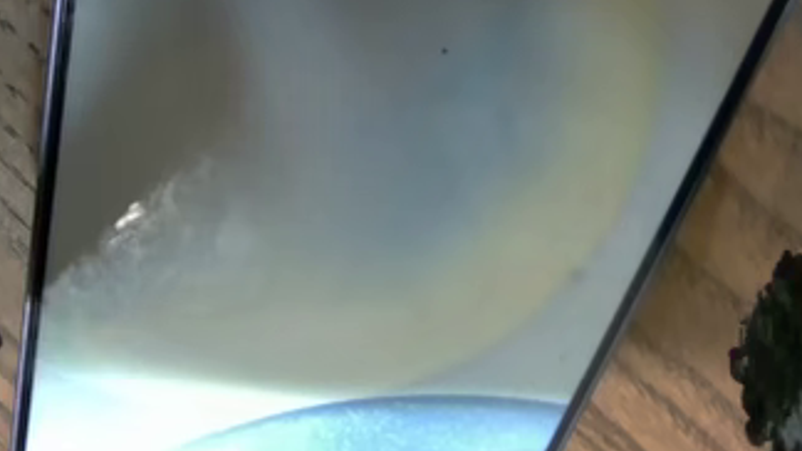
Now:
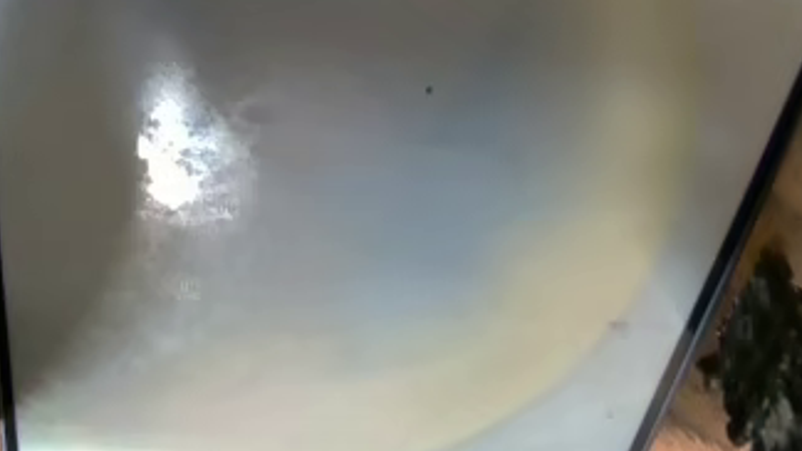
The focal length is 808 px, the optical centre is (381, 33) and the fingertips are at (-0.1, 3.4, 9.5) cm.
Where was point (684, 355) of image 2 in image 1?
[631, 303]
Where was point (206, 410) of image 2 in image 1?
[204, 334]
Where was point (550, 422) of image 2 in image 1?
[510, 362]
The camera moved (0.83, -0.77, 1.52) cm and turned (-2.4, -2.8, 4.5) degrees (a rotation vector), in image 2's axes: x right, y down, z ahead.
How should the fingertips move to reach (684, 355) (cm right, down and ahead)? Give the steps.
Same point in image 1: (631, 303)
Lens distortion: small
Corrected for the turn = (631, 303) rotated by (2.4, 2.8, -4.5) degrees = (691, 248)
Disparity in y = 248 - 355 = -107 px
Pixels from centre = 248 - 33 = 215 px
Depth = (focal length * move down - pixels from centre * move ahead) / disparity = (808 * (-0.77) - 215 * 1.52) / (-107) = (-622.16 - 326.8) / (-107) = -948.96 / (-107) = 8.9 cm
Right of the camera = (x - centre x) * depth / focal length = (684 - 381) * 8.9 / 808 = 3.3 cm
Down from the camera = (y - centre y) * depth / focal length = (355 - 33) * 8.9 / 808 = 3.5 cm
From the fingertips = (right, down, depth) - fingertips = (3.3, 3.5, 8.9) - (-0.1, 3.4, 9.5) = (3.4, 0.1, -0.6) cm
Would the fingertips close on that exact spot? maybe
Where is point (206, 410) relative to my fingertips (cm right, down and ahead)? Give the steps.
Same point in image 1: (204, 334)
Lens distortion: small
Corrected for the turn = (204, 334) rotated by (2.4, 2.8, -4.5) degrees = (269, 305)
Disparity in y = 305 - 410 = -105 px
Pixels from centre = 305 - 33 = 272 px
Depth = (focal length * move down - pixels from centre * move ahead) / disparity = (808 * (-0.77) - 272 * 1.52) / (-105) = (-622.16 - 413.44) / (-105) = -1035.6 / (-105) = 9.9 cm
Right of the camera = (x - centre x) * depth / focal length = (206 - 381) * 9.9 / 808 = -2.1 cm
Down from the camera = (y - centre y) * depth / focal length = (410 - 33) * 9.9 / 808 = 4.6 cm
From the fingertips = (right, down, depth) - fingertips = (-2.1, 4.6, 9.9) - (-0.1, 3.4, 9.5) = (-2.0, 1.2, 0.4) cm
Would the fingertips close on that exact spot? maybe
